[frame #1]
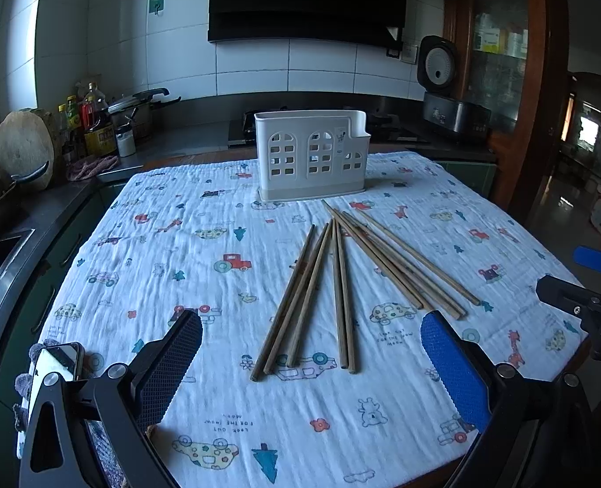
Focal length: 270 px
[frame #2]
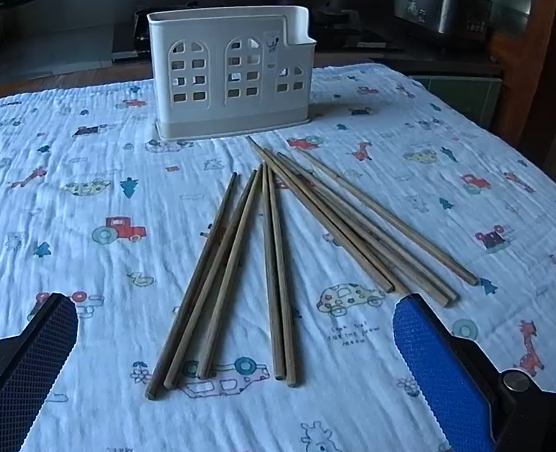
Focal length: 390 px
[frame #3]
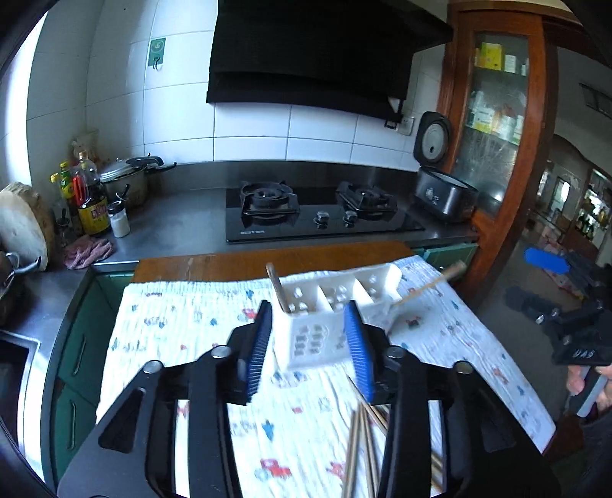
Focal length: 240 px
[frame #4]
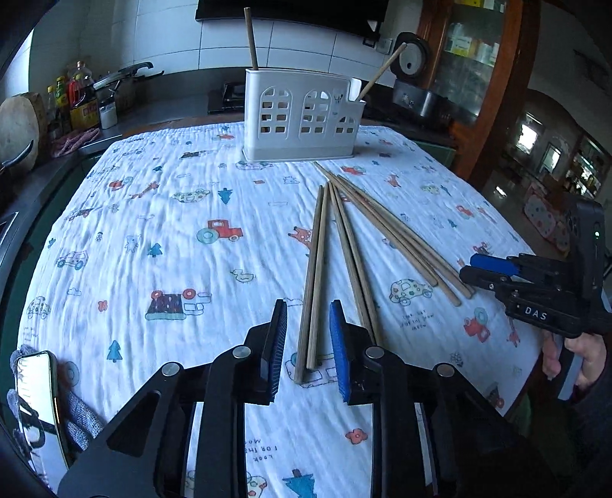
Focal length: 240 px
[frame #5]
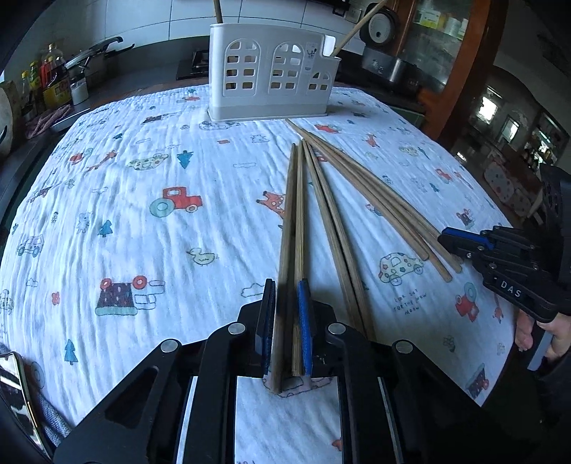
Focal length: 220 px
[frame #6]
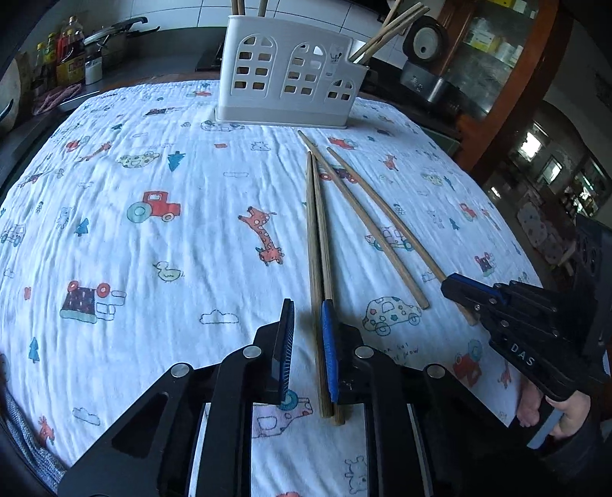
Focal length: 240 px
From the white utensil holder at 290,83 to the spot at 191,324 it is 27.2 cm.
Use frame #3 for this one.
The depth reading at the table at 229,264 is 53.8 cm.
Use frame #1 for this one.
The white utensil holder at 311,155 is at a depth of 41.8 cm.
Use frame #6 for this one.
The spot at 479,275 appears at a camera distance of 20.7 cm.
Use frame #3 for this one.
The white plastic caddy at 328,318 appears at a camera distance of 27.2 cm.
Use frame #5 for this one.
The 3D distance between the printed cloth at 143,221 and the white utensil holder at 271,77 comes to 23.7 cm.
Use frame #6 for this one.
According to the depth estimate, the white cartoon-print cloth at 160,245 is 13.5 cm from the camera.
